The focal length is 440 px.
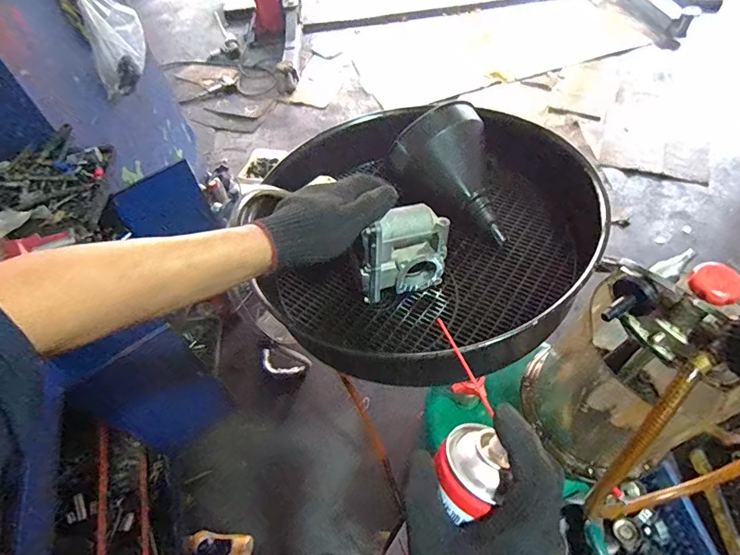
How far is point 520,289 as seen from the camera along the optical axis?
0.529 m

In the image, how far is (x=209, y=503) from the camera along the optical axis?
60.83 inches

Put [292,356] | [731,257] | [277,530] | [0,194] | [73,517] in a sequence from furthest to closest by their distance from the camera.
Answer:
[731,257] > [292,356] > [277,530] > [0,194] > [73,517]

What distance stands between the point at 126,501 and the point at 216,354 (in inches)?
28.34

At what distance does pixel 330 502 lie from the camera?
148.3 cm

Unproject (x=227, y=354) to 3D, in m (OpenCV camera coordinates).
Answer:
(-0.615, 0.335, 1.889)

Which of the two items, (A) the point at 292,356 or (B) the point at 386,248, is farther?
(A) the point at 292,356

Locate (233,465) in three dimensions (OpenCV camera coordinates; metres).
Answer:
(-0.507, 0.702, 1.627)

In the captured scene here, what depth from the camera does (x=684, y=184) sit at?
232.2cm

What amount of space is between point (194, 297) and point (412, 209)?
9.72 inches

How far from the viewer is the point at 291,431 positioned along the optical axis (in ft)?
5.454

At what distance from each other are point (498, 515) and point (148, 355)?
3.360 ft

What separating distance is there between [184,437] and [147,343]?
0.543 metres

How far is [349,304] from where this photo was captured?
21.59 inches

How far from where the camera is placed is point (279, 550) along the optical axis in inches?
56.00

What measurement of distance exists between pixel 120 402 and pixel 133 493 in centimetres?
33.9

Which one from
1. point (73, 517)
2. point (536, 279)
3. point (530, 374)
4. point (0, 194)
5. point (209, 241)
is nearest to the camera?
point (209, 241)

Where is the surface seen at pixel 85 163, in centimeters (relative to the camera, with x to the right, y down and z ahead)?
(-85.3, -34.3, 130.9)

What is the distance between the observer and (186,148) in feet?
7.583

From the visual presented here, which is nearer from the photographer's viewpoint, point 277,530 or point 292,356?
point 277,530

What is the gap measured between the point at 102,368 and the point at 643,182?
258.5 centimetres

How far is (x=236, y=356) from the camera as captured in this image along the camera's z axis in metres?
1.867

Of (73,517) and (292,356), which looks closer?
(73,517)
